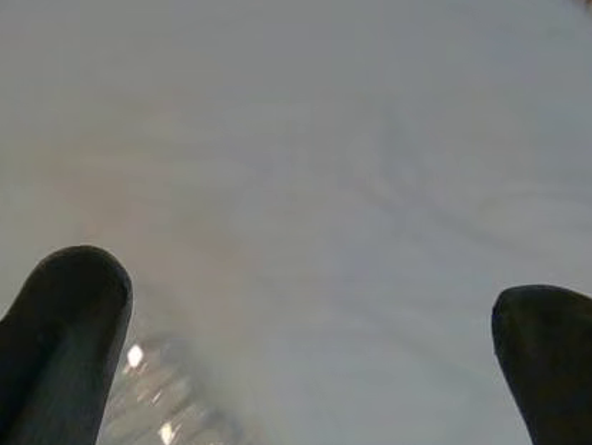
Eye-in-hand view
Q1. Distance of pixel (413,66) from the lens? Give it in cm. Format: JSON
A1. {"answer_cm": 50.9}

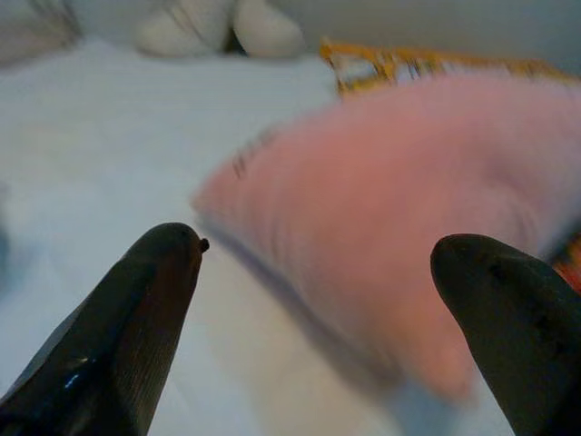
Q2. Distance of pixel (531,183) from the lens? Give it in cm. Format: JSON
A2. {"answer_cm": 23.8}

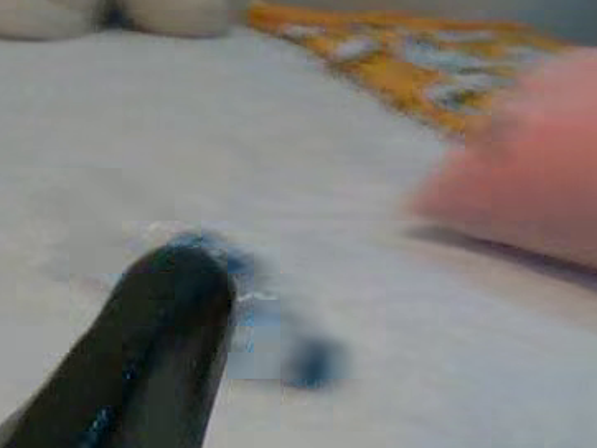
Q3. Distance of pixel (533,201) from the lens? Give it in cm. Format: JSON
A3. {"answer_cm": 48.8}

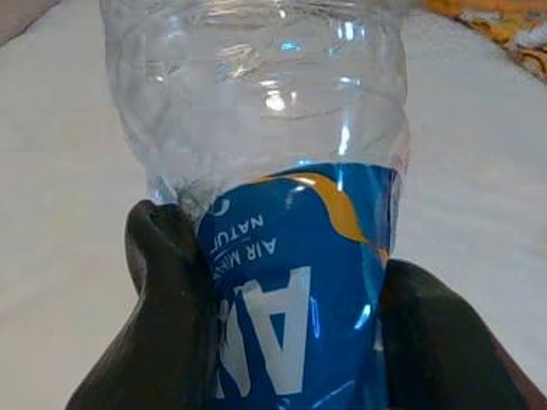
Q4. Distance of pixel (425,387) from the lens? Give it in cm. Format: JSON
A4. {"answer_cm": 6.7}

